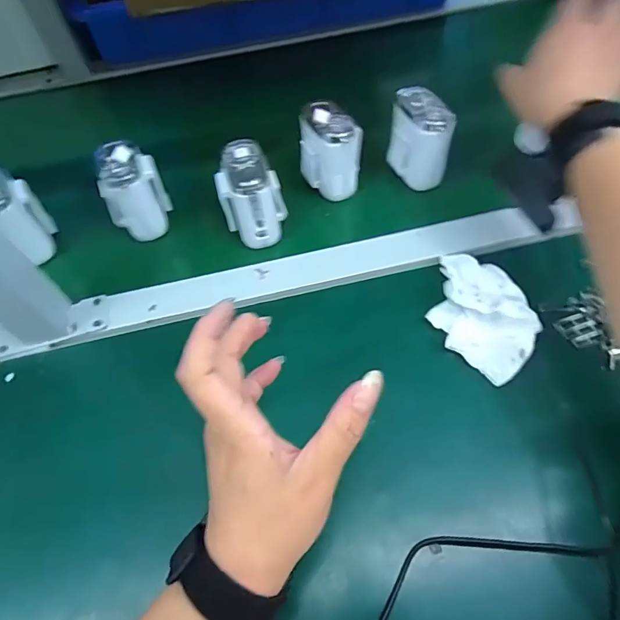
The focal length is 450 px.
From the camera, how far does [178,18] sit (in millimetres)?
657

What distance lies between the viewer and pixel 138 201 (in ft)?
1.42

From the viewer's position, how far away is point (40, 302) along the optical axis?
0.38m

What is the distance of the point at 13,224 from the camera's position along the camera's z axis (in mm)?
416

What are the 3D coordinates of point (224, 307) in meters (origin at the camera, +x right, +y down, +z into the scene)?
(-0.045, -0.001, 0.236)

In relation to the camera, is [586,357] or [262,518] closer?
[262,518]

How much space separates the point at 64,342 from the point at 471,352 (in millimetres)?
359

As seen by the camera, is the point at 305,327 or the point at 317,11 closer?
the point at 305,327

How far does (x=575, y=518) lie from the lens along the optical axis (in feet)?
0.97

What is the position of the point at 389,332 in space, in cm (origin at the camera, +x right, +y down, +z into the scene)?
(6.7, 1.9, 37.7)

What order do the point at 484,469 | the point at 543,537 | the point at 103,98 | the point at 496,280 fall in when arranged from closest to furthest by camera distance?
the point at 543,537
the point at 484,469
the point at 496,280
the point at 103,98

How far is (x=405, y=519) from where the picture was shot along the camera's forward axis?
31.5 centimetres

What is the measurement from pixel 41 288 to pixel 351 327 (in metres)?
0.27

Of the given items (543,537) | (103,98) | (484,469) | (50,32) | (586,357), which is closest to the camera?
(543,537)

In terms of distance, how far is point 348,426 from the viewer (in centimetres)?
22.2

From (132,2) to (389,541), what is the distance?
2.072 ft

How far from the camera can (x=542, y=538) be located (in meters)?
0.29

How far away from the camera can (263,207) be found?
0.41m

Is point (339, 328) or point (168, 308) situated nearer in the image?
point (339, 328)

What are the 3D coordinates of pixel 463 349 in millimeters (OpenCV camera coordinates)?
(127, 32, 372)

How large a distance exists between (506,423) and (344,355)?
0.14m

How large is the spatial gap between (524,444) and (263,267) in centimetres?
26.9

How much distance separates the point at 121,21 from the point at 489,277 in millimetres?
606
